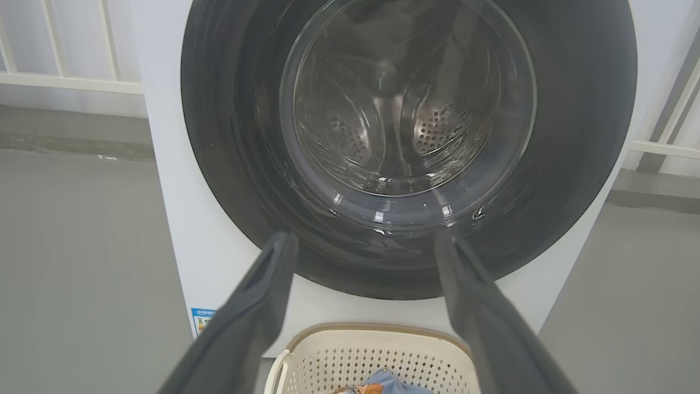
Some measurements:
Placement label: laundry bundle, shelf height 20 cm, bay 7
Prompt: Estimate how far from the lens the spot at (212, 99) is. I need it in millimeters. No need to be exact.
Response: ~367 mm

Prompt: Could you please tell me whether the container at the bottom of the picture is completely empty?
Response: No, it is not empty

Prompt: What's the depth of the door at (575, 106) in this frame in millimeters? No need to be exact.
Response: ~350 mm

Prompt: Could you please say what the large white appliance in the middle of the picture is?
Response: A front-loading washing machine

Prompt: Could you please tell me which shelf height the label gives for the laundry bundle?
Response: 20 cm

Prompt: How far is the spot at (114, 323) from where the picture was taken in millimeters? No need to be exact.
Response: ~688 mm

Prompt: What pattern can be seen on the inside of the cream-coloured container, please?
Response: Rows of small holes

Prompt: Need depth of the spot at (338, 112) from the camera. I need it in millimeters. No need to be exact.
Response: ~435 mm

